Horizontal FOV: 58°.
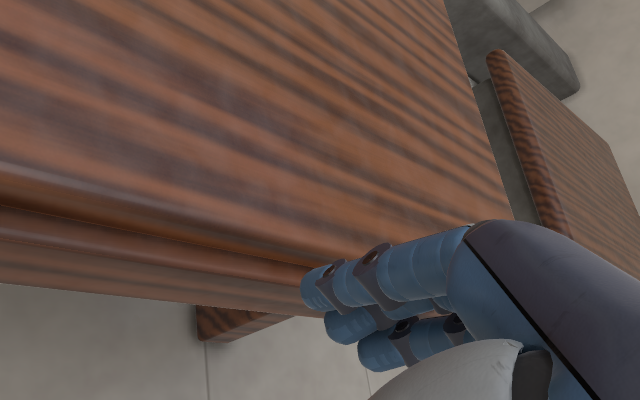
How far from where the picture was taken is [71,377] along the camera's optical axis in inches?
43.44

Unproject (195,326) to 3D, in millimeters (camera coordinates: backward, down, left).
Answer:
(-1362, 300, 295)

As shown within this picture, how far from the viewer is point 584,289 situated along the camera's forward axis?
0.082m

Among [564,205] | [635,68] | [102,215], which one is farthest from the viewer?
[635,68]

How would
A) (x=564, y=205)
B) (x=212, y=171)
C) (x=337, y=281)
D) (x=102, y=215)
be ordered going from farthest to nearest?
(x=564, y=205) → (x=212, y=171) → (x=102, y=215) → (x=337, y=281)

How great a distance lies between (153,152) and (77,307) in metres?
0.817

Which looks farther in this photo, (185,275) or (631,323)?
(185,275)

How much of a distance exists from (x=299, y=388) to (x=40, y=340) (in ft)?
2.255

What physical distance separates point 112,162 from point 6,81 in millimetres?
90

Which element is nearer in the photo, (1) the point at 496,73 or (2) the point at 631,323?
(2) the point at 631,323

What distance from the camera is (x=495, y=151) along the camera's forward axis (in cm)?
263.4

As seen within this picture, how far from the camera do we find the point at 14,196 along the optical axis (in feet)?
1.314

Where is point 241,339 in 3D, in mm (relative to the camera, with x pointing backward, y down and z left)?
(-1449, 352, 198)

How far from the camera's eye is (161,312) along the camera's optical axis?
130.9cm

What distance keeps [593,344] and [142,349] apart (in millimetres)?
1275

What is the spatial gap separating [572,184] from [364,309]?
8.688ft

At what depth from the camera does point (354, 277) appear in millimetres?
156

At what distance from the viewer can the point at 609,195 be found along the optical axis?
3067mm

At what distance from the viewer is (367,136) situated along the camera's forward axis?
30.11 inches

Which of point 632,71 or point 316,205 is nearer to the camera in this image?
point 316,205

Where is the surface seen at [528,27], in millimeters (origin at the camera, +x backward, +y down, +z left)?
(-3441, -1033, -1248)

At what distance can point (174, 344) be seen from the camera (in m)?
1.300

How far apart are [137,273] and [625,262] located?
108.01 inches
